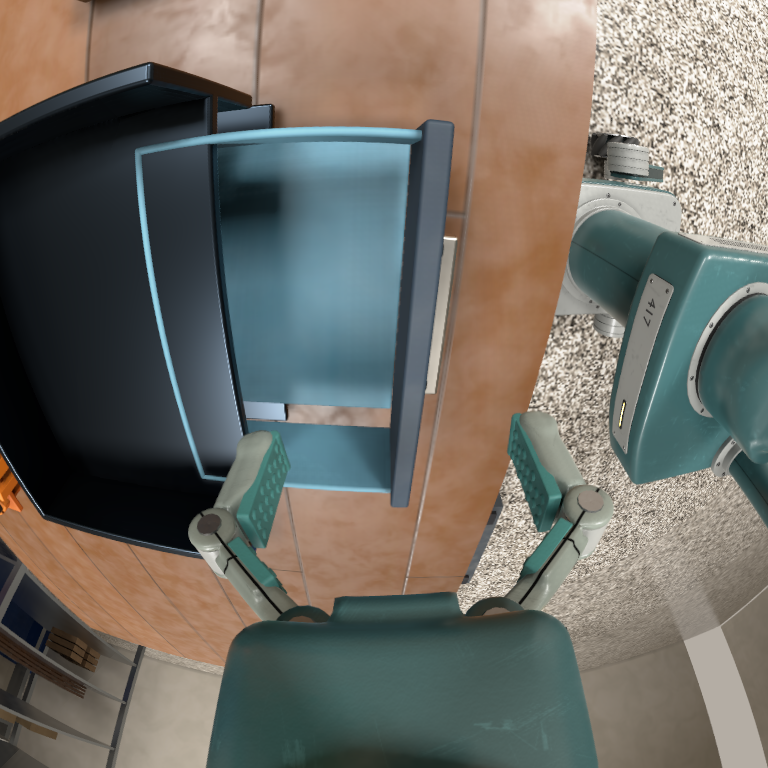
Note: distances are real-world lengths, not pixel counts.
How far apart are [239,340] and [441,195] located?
0.619ft

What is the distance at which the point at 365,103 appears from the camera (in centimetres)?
19.7

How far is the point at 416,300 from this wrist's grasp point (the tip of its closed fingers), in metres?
0.062

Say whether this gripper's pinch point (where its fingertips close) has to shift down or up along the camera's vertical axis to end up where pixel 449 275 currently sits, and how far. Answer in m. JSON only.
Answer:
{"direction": "up", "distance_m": 0.073}

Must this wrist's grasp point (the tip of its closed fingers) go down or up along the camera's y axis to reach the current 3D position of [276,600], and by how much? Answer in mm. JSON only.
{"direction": "down", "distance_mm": 29}

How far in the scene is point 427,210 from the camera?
0.134 metres

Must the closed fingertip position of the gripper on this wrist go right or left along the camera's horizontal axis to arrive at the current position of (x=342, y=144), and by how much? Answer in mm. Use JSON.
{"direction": "left", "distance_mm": 28}

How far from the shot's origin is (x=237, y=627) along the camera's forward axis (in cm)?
61.9

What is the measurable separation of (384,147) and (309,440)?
0.192m

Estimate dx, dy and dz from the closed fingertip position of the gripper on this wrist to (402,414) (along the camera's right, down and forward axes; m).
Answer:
(0.005, -0.003, 0.066)

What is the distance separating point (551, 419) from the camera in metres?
0.106

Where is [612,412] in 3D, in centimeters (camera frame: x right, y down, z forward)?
(27.5, 3.4, 41.4)

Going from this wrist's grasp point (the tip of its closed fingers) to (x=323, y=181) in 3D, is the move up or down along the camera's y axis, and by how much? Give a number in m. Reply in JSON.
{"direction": "up", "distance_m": 0.137}

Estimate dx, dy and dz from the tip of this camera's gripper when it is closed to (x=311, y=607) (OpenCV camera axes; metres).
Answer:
(-0.018, 0.026, -0.052)

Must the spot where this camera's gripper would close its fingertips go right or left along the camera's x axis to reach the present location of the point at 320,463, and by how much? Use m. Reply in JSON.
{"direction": "left", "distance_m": 0.044}

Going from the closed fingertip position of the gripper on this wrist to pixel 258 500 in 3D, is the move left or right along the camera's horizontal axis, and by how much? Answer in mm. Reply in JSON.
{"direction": "left", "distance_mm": 37}

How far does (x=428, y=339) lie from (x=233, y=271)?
0.151 metres

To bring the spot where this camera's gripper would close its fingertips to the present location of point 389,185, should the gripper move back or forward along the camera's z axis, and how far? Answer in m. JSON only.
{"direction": "forward", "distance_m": 0.092}

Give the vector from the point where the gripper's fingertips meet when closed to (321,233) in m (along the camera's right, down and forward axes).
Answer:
(-0.042, -0.110, 0.108)

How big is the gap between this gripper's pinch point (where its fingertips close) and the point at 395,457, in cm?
8.6
